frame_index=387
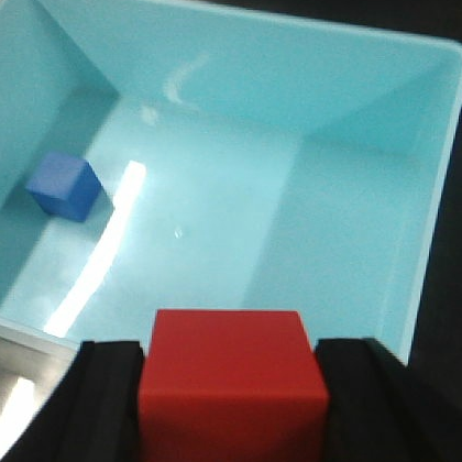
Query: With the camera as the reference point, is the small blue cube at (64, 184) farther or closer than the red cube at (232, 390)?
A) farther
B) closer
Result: A
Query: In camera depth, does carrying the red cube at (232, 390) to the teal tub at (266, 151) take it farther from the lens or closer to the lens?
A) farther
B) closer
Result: A
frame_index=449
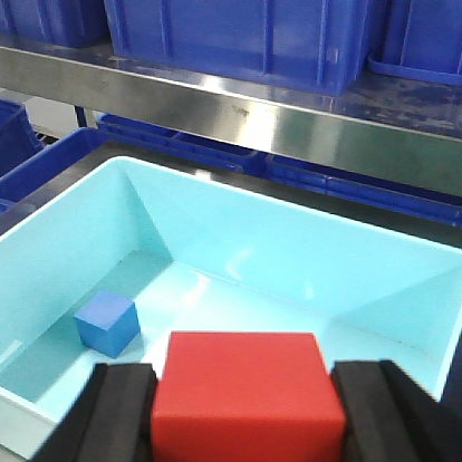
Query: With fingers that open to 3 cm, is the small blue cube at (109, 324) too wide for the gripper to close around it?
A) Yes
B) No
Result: A
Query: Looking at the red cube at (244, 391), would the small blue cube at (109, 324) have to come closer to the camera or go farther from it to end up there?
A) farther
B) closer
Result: B
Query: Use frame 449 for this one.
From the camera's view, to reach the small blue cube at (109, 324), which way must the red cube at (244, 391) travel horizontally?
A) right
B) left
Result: B
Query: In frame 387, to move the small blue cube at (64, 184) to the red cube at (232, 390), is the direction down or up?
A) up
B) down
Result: B
